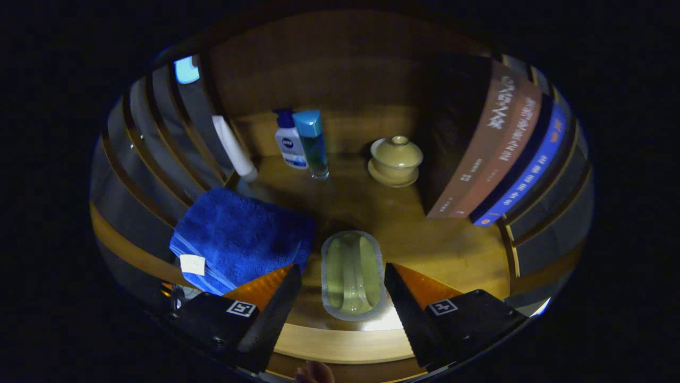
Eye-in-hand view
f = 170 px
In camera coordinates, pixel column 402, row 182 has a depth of 263 mm.
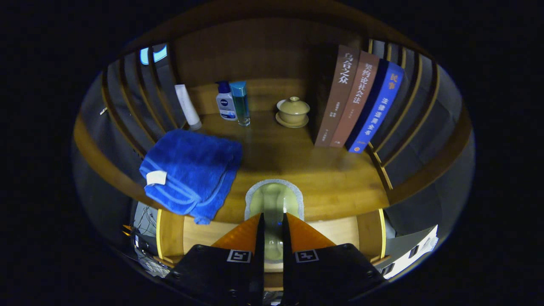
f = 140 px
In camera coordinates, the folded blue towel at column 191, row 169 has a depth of 198 mm.
